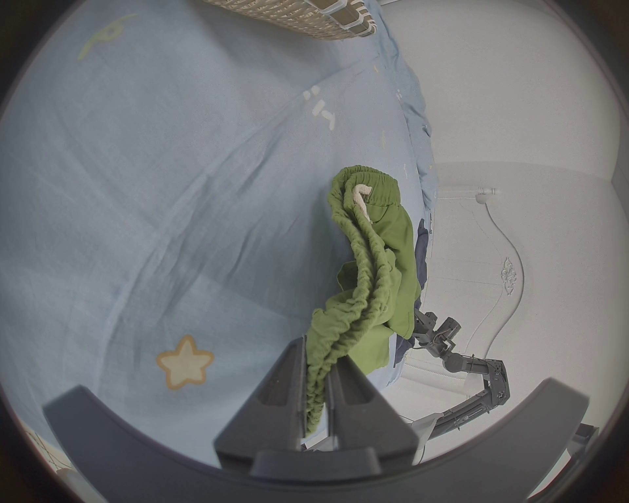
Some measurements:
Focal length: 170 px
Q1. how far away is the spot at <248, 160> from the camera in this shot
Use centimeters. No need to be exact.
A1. about 10 centimeters

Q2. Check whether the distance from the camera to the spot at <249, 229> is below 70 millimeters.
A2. no

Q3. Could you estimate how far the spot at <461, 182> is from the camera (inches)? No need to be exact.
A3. about 45 inches

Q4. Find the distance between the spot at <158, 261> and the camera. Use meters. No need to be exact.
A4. about 0.07 meters

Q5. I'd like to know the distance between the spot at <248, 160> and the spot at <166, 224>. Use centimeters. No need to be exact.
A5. about 6 centimeters

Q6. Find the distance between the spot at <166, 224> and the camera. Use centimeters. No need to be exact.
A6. about 7 centimeters

